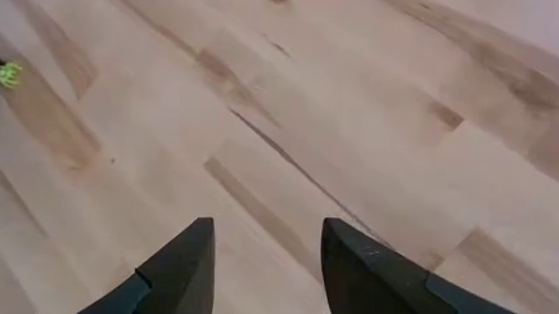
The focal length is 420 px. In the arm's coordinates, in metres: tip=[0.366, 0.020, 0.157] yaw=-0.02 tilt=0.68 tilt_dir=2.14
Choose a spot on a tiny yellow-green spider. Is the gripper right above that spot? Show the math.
Tiny yellow-green spider: pixel (7, 75)
Where the gripper would land: (366, 251)
Offset right in the picture ~ -0.311 m
Offset up in the picture ~ 0.162 m
Picture right, in the arm's axes = (cos(yaw), sin(yaw)) = (cos(-0.02), sin(-0.02)) = (1.000, -0.020)
Picture up, in the arm's axes = (-sin(yaw), cos(yaw)) = (0.020, 1.000)
Move = offset right * picture right + offset up * picture up = -0.311 * (1.000, -0.020) + 0.162 * (0.020, 1.000) = (-0.308, 0.168) m
Goal = tip + move = (0.366, 0.020) + (-0.308, 0.168) = (0.058, 0.188) m
Distance to move = sqrt((-0.308)**2 + 0.168**2) = 0.351 m
Lined up (within 0.02 m)? 0.351 >= 0.02, so no
